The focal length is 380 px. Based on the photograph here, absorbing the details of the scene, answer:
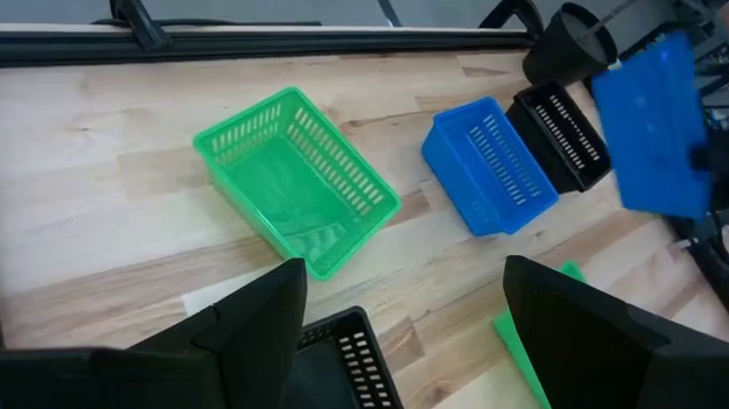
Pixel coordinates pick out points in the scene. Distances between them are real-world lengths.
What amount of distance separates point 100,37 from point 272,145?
171 mm

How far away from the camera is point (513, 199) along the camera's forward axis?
484mm

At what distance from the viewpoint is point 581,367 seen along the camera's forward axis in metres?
0.07

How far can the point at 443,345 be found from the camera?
37.4cm

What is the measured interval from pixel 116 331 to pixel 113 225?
8.1 centimetres

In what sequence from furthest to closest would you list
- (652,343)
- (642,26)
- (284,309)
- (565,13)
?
1. (642,26)
2. (565,13)
3. (284,309)
4. (652,343)

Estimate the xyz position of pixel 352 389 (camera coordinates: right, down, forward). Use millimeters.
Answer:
(-10, 158, 320)

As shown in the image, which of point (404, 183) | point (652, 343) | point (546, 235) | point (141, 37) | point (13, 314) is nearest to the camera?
point (652, 343)

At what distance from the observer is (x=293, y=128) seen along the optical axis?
0.38m

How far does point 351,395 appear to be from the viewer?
31.9 centimetres

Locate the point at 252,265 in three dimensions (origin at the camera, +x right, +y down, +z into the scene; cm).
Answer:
(-9.7, 5.3, 32.9)

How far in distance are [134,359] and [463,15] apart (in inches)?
96.37

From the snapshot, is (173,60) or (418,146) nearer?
(173,60)

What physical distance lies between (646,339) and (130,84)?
16.01 inches

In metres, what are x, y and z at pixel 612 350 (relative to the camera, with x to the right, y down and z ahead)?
(0.043, 0.025, 0.064)

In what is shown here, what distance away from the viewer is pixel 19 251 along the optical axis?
0.27 metres

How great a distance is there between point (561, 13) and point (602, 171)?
25.1 cm

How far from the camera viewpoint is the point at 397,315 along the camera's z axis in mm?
367

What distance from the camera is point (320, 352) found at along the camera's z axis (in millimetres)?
322

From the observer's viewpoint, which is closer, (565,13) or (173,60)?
(173,60)

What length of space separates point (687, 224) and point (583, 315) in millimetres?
751

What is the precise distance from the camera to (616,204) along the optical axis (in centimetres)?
59.9

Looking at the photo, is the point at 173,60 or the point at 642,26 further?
the point at 642,26
